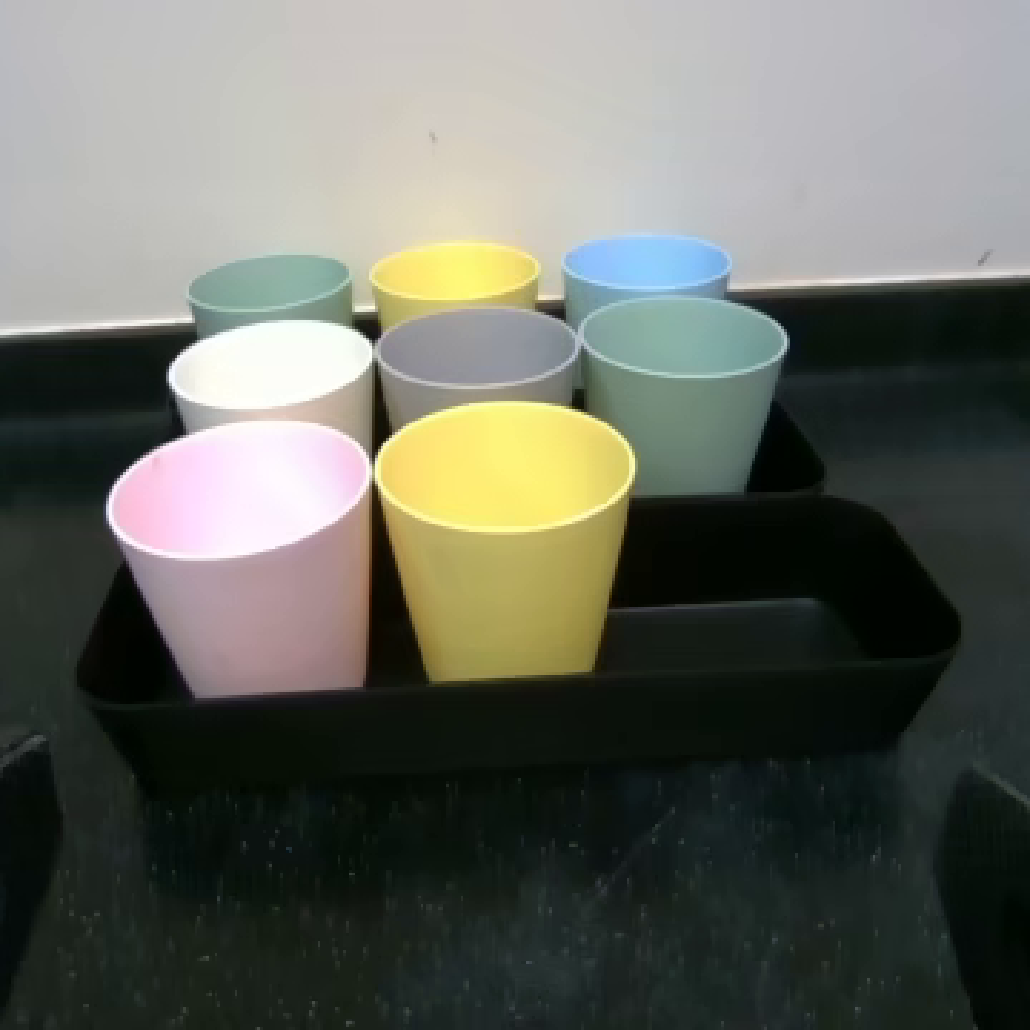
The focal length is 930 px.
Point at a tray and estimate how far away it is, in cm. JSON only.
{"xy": [785, 619], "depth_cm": 34.7}
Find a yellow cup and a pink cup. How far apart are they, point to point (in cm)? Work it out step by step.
Yellow cup: pixel (504, 473), depth ≈ 31.8 cm
Pink cup: pixel (236, 504), depth ≈ 31.1 cm
Difference in the image plane ≈ 9.1 cm
Depth difference = 31.8 - 31.1 = 0.7 cm
Total distance = √(difference in the image plane² + depth difference²) = √(9.1² + 0.7²) = 9.1 cm
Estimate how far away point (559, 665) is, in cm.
28.4
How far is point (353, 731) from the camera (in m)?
0.281
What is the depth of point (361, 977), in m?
0.241
